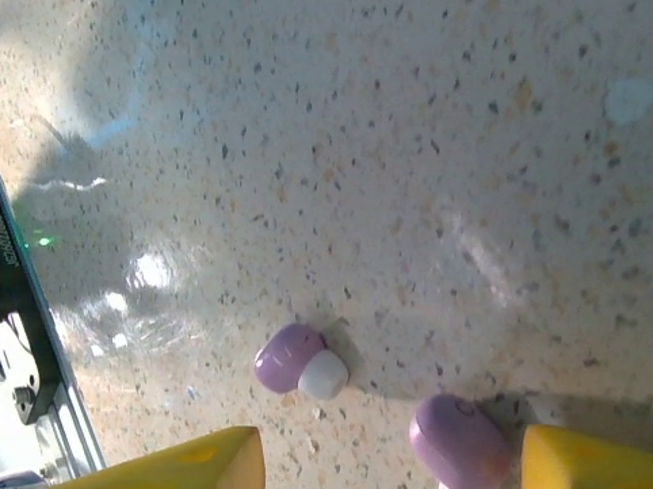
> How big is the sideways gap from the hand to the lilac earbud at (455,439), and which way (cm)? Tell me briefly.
My estimate is 1.3 cm right.
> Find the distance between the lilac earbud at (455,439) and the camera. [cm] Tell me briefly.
I'd say 10.4 cm.
